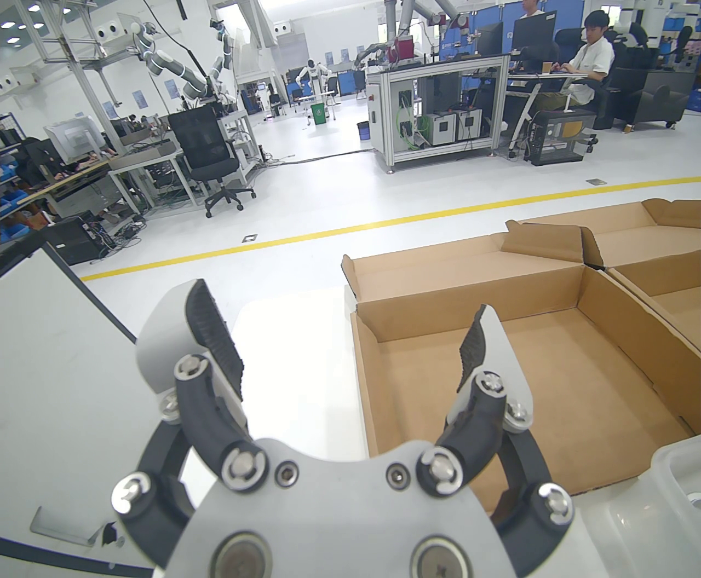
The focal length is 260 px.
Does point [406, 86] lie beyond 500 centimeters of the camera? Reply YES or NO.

NO

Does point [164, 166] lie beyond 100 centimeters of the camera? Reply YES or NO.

YES

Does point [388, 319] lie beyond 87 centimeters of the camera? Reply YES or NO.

NO

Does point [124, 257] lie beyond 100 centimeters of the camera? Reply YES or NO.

YES

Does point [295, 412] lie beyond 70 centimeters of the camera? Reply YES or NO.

NO

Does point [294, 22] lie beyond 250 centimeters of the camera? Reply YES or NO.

YES

